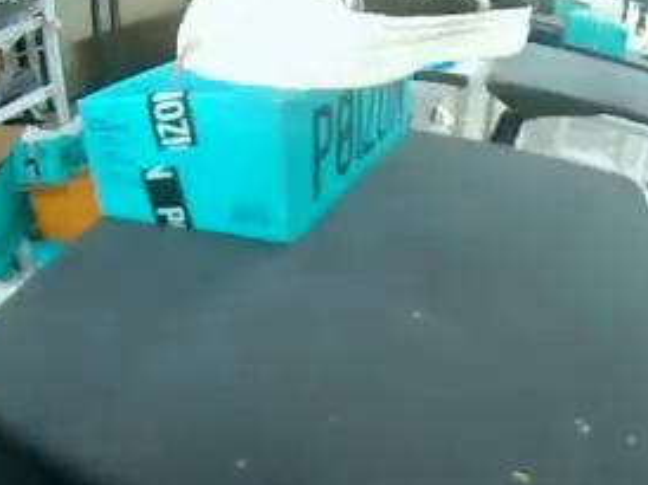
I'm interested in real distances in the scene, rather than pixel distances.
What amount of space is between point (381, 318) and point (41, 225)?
1662 millimetres

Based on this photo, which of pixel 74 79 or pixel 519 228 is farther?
pixel 74 79

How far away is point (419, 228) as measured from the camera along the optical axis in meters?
0.538

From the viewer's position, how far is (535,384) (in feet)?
1.102

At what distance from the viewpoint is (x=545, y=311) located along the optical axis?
0.409m

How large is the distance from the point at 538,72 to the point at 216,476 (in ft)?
5.093

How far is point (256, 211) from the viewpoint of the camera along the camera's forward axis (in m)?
0.510

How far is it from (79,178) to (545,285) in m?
1.506

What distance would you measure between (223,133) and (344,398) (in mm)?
283

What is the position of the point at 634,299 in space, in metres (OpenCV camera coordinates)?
(0.303, 0.043, 0.422)

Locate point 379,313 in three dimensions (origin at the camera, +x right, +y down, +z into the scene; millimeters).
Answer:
(47, 59, 414)

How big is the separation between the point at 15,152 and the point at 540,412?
1.720 meters

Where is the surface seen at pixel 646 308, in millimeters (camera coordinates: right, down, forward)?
(310, 51, 410)

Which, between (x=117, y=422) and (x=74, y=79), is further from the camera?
(x=74, y=79)

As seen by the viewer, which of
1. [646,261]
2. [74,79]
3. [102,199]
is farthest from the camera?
[74,79]

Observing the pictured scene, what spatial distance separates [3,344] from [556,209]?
64.5 centimetres

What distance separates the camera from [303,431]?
313 mm

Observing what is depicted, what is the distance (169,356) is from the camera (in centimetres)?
38.6

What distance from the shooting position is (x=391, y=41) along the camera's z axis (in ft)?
0.708

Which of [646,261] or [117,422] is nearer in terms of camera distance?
[117,422]

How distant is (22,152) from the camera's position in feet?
4.729

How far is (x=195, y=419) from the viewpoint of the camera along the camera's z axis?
32.6 centimetres

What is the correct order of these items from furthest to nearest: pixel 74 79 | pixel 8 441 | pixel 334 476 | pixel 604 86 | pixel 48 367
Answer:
pixel 74 79 > pixel 604 86 > pixel 48 367 > pixel 8 441 > pixel 334 476
